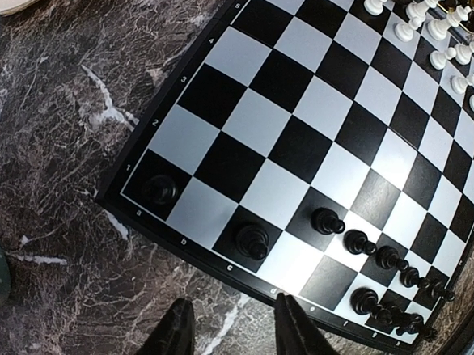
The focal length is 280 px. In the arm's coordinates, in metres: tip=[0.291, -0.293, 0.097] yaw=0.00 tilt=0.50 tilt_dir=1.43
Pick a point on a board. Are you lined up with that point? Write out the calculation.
Board: pixel (297, 108)
Where the gripper would land: (225, 261)
Gap right in the image ≈ 0.046 m
Gap up in the image ≈ 0.092 m
Image right, in the arm's axes = (cos(yaw), sin(yaw)) = (cos(0.00), sin(0.00)) = (1.000, 0.000)
Image up, in the arm's axes = (-sin(yaw), cos(yaw)) = (0.000, 1.000)
Move = gap right * image right + gap up * image up = 0.046 * (1.000, 0.000) + 0.092 * (0.000, 1.000) = (0.046, 0.092) m
Goal = tip + move = (0.291, -0.293) + (0.046, 0.092) = (0.337, -0.201) m
Length of the move = sqrt(0.046^2 + 0.092^2) = 0.103 m
Lined up (within 0.02 m)? 0.103 >= 0.02, so no
